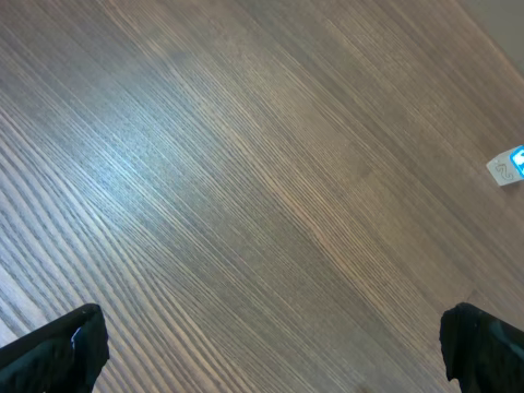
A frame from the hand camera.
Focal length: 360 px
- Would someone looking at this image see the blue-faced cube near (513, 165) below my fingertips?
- no
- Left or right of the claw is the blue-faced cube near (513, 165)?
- right
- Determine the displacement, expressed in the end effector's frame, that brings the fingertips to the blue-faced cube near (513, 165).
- right 10.0 inches, down 2.6 inches, forward 11.4 inches
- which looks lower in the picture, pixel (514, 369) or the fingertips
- pixel (514, 369)
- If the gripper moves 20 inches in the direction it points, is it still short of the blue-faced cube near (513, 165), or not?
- no
